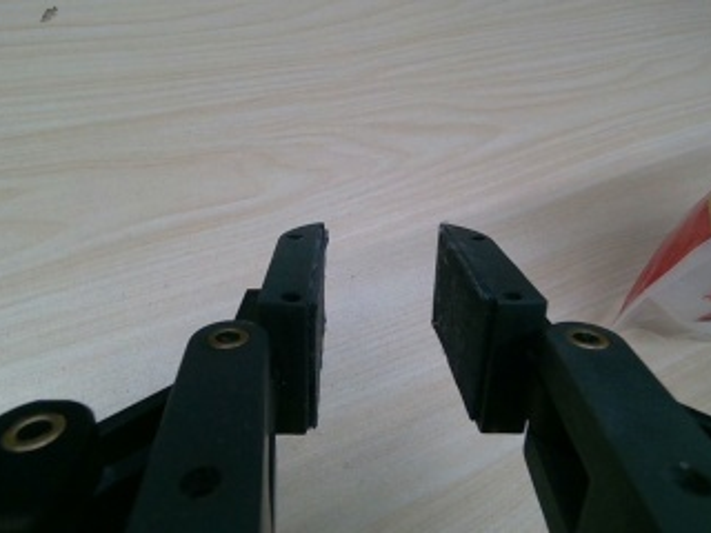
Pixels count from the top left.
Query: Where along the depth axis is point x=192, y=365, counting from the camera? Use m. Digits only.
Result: 0.07
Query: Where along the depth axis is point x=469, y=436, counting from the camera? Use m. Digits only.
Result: 0.15
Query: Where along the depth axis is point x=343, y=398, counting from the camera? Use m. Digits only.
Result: 0.15
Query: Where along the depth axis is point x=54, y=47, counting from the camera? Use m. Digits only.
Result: 0.23
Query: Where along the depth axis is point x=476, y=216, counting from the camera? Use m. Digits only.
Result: 0.21
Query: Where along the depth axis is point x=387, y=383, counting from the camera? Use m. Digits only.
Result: 0.16
